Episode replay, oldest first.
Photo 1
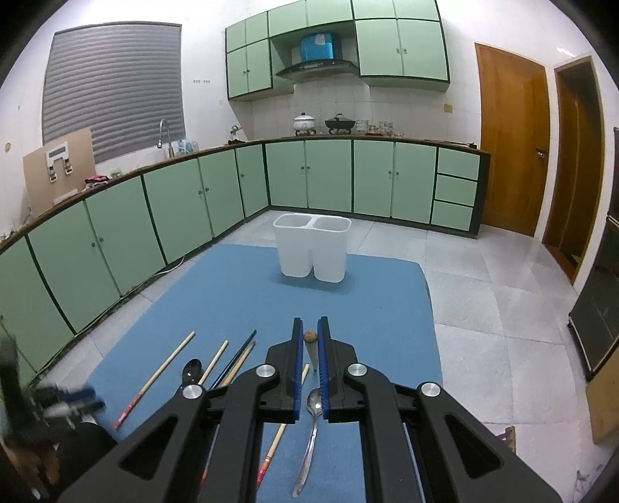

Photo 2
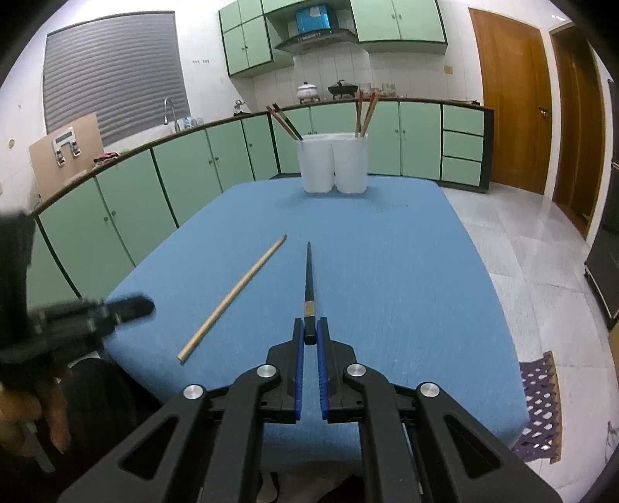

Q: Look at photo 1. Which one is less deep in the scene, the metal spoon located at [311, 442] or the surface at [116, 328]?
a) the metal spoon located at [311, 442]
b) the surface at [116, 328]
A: a) the metal spoon located at [311, 442]
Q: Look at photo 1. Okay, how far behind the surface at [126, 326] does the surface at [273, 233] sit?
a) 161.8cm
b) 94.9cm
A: b) 94.9cm
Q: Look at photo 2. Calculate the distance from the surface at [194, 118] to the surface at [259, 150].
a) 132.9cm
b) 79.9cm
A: b) 79.9cm
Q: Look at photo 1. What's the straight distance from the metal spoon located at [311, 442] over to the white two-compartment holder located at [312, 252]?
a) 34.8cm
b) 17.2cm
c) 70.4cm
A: a) 34.8cm
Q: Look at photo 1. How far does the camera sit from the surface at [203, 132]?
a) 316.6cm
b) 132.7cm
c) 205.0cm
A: c) 205.0cm
